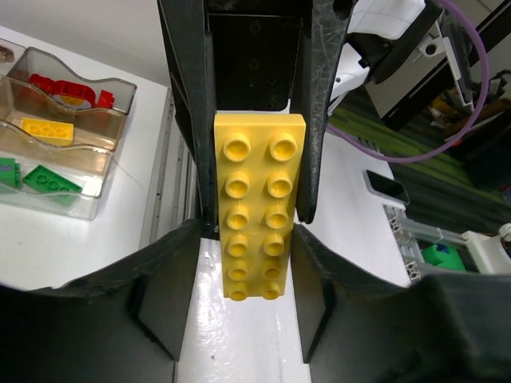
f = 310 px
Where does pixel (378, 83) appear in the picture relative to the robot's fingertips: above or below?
Above

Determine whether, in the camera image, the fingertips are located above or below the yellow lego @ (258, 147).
Below

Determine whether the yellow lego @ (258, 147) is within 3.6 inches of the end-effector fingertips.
Yes

